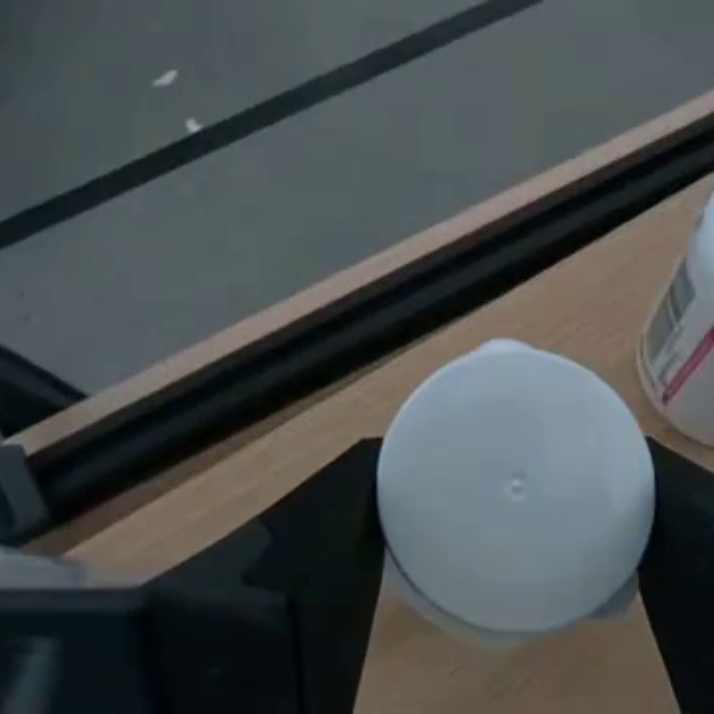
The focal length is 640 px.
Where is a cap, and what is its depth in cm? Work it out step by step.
Position in the image: (512, 594)
Opposite edges: (516, 342), (516, 639)
Size in pixels = 639 - 342 = 297 px
Real size ≈ 4.0 cm
Depth = focal length * real size / size in pixels = 640 * 4.0 / 297 = 8.6 cm
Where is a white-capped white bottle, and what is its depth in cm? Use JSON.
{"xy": [512, 486], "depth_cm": 8.6}
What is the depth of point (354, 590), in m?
0.082
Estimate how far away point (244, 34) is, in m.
1.482
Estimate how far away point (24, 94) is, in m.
1.454
